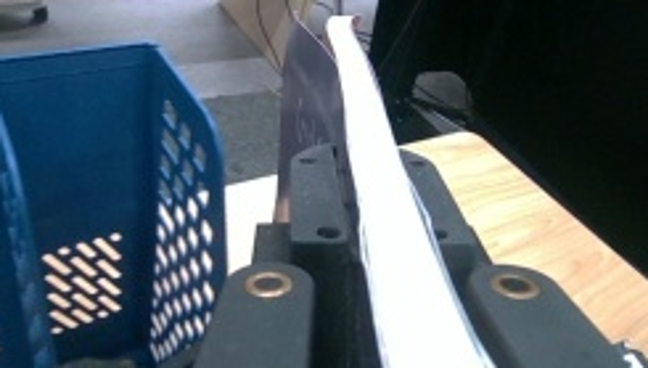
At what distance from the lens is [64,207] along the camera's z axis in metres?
0.33

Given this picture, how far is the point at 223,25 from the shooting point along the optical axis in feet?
7.13

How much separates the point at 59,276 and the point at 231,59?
171.7cm

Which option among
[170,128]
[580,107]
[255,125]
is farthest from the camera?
[255,125]

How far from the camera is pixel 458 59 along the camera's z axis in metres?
1.90

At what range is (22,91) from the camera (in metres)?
0.27

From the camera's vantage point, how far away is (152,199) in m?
0.35

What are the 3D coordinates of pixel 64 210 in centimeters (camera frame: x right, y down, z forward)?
(-15.2, 1.5, 32.8)

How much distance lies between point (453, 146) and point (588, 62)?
3.037ft

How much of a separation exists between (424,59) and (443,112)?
0.760 ft

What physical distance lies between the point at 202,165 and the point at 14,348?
214 millimetres

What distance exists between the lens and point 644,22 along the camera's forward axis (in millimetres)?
1363

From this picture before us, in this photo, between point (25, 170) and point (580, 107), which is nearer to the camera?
point (25, 170)

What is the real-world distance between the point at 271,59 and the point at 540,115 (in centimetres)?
91.8

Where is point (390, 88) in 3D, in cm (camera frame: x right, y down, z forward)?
(21.0, -30.6, 183.0)

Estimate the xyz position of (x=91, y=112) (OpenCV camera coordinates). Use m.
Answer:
(-0.123, -0.038, 0.295)

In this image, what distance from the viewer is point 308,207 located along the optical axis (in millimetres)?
91

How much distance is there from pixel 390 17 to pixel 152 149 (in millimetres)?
1490

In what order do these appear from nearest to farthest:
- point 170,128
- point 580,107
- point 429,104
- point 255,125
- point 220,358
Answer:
1. point 220,358
2. point 170,128
3. point 580,107
4. point 255,125
5. point 429,104

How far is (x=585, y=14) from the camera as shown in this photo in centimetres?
149.0

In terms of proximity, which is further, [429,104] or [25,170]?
[429,104]

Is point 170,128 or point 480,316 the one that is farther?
point 170,128

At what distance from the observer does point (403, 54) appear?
5.733 feet
